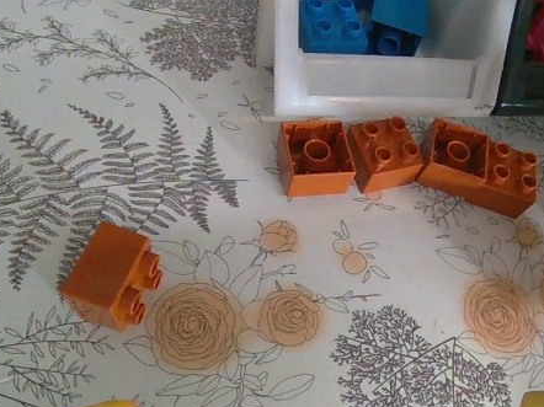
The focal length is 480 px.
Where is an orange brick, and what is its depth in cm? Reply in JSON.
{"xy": [115, 268], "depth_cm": 17.6}
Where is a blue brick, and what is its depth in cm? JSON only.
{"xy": [399, 14], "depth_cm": 27.0}
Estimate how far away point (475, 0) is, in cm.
25.1
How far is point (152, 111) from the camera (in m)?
0.246
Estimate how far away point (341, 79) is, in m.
0.232
